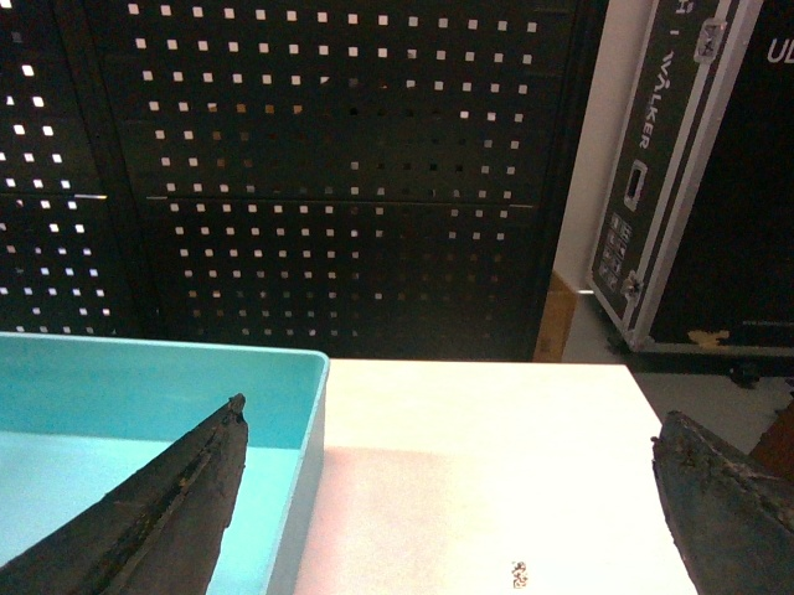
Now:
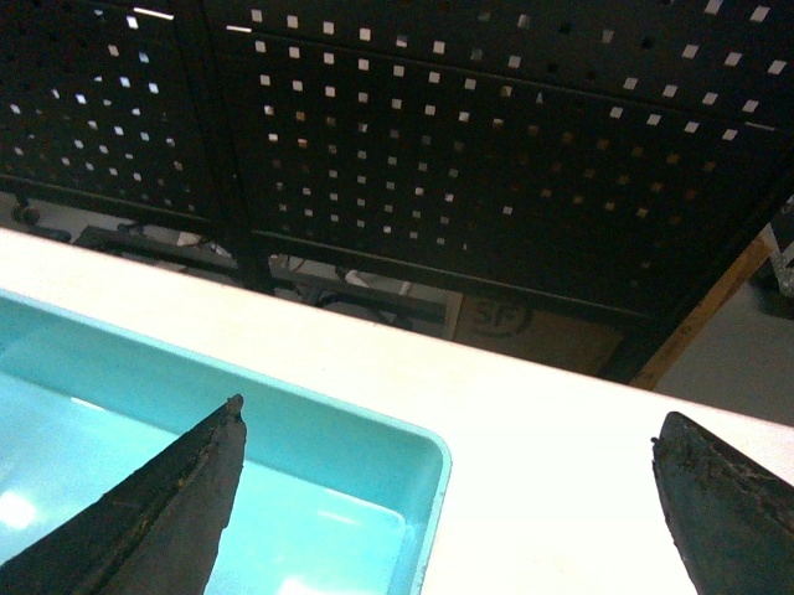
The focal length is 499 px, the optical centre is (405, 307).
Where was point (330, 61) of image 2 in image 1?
[228, 209]
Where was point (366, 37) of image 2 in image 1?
[252, 190]
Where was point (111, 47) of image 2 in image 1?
[51, 226]
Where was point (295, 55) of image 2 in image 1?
[202, 209]
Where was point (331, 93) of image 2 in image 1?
[231, 232]
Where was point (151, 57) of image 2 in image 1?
[87, 228]
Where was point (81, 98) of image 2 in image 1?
[19, 270]
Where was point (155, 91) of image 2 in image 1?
[88, 253]
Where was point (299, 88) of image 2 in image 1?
[206, 232]
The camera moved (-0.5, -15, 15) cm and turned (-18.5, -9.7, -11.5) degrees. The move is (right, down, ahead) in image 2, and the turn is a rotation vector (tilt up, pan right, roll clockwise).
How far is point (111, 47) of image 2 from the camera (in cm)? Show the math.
Match in image 1: (51, 226)
Lens distortion: small
Corrected for the turn = (51, 226) rotated by (18.5, 9.7, 11.5) degrees = (169, -3)
Parallax in x = 169 − 111 = 58 px
Pixels from centre = 169 − 405 = -236 px
Depth = (focal length × move right − pixels from centre × move ahead) / parallax = (499 × (-0.5) − (-236) × 15) / 58 = (-249.5 − (-3540)) / 58 = 3290.5 / 58 = 56.7 cm
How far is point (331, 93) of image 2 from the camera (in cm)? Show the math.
Match in image 1: (231, 232)
Lens distortion: small
Corrected for the turn = (231, 232) rotated by (18.5, 9.7, 11.5) degrees = (343, 32)
Parallax in y = 32 − 93 = -61 px
Pixels from centre = 32 − 307 = -275 px
Depth = (focal length × move down − pixels from centre × move ahead) / parallax = (499 × (-15) − (-275) × 15) / (-61) = (-7485 − (-4125)) / (-61) = -3360 / (-61) = 55.1 cm
